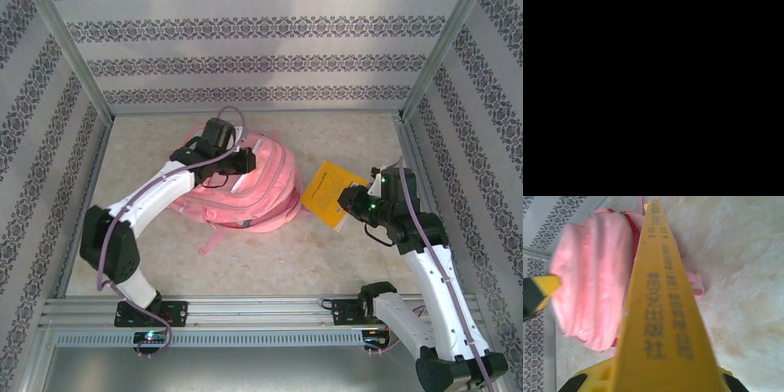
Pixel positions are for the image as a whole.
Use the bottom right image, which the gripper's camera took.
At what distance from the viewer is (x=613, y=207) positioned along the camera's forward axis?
1.780 feet

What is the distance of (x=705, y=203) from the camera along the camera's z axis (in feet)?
1.08

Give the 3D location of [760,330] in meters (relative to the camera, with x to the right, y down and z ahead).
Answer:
(0.169, 0.056, 0.252)

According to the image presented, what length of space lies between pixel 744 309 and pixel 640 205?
0.39 metres

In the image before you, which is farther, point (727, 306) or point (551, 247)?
point (551, 247)

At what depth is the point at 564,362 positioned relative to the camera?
26.39 inches

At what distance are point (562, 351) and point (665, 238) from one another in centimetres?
76.6

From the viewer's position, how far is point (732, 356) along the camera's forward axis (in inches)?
10.80

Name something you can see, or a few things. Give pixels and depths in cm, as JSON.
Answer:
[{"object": "blurred pink bag", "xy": [592, 277], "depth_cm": 27.2}, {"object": "book", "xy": [662, 298], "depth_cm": 5.7}]

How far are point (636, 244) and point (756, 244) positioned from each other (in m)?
0.21

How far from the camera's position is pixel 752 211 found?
274mm

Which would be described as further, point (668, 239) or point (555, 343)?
point (555, 343)

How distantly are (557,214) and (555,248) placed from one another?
253 mm

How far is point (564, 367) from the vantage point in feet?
2.19

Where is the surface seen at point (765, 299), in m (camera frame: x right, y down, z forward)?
(0.178, 0.007, 0.251)

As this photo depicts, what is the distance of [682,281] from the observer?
0.212 ft

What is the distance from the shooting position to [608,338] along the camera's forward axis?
0.965 feet

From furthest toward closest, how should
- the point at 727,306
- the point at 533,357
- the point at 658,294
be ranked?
the point at 533,357 → the point at 727,306 → the point at 658,294
